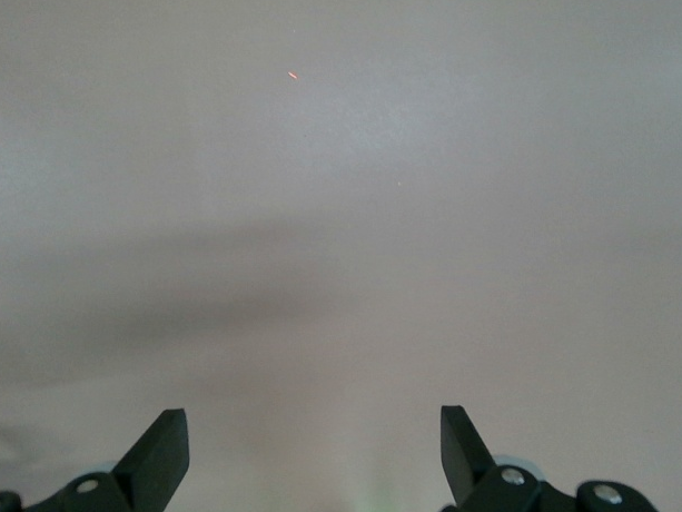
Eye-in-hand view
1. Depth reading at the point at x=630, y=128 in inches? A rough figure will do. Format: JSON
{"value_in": 23}
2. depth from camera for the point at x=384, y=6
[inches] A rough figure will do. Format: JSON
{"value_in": 21}
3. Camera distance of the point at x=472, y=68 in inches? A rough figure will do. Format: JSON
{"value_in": 22}
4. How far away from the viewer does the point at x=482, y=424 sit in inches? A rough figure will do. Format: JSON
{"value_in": 26}
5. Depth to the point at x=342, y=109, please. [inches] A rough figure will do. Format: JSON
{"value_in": 22}
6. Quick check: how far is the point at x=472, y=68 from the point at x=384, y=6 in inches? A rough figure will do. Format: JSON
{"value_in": 5}
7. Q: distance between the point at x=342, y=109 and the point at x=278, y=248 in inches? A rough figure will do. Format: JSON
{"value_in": 8}
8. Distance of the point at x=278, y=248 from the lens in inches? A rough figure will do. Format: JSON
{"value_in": 23}
